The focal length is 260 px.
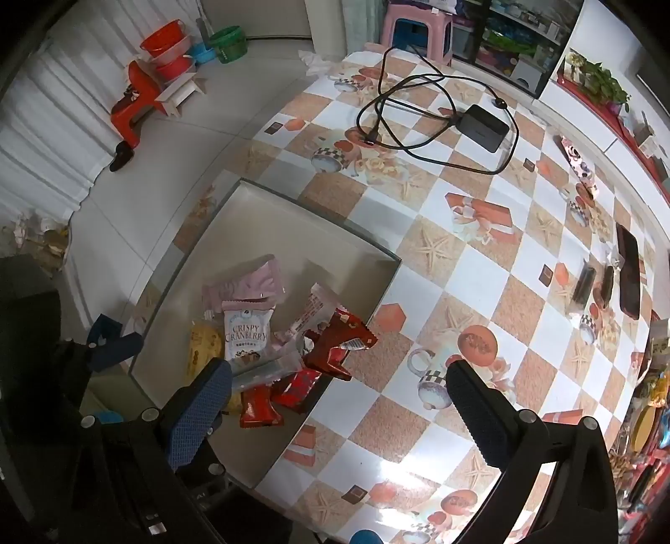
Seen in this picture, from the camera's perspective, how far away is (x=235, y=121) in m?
1.08

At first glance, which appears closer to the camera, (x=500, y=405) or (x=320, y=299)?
(x=500, y=405)

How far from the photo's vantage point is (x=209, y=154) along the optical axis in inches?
41.08

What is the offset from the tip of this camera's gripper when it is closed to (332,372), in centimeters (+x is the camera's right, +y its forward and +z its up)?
(-0.5, 7.2, -3.3)

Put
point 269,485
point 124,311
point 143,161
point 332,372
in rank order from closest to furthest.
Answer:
1. point 332,372
2. point 269,485
3. point 124,311
4. point 143,161

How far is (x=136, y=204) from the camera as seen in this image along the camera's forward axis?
41.35 inches

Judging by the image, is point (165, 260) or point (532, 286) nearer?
point (532, 286)

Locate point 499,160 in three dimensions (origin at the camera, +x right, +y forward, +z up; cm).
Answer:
(23.6, 28.8, 18.2)

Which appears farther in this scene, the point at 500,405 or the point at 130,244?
the point at 130,244

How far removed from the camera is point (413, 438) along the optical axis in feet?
0.77

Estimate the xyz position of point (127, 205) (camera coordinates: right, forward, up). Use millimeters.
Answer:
(-1198, 1064, 462)

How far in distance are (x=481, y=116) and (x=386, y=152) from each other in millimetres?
158

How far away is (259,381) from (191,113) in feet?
5.64

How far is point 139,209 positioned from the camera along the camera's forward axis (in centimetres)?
103.8

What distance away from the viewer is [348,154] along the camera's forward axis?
0.999 ft

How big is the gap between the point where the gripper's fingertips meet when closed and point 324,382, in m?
0.11

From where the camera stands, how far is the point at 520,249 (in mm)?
260

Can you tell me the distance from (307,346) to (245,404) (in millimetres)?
90

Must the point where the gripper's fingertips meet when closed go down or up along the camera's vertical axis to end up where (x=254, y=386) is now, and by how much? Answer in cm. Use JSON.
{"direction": "down", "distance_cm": 5.7}

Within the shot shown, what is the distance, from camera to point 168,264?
29.8 centimetres

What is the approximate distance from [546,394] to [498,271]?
0.17m

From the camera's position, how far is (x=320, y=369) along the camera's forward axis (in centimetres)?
20.7

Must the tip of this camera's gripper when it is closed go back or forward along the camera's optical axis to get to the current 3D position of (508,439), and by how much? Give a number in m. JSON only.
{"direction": "back", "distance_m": 0.075}

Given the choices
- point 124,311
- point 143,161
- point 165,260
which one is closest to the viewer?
point 165,260

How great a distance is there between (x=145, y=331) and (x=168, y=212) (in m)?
0.99

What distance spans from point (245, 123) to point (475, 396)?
4.622 feet

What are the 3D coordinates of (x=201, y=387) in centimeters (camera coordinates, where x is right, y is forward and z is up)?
(-5.1, 8.2, -3.8)
